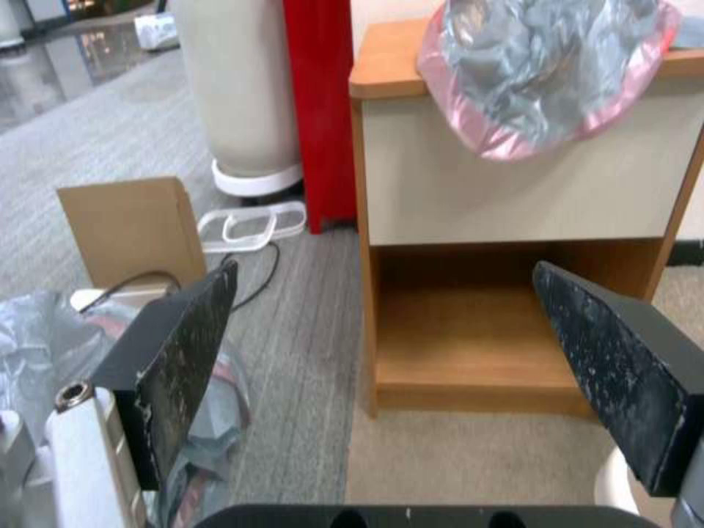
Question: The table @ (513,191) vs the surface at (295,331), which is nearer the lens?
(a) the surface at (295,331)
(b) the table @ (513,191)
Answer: b

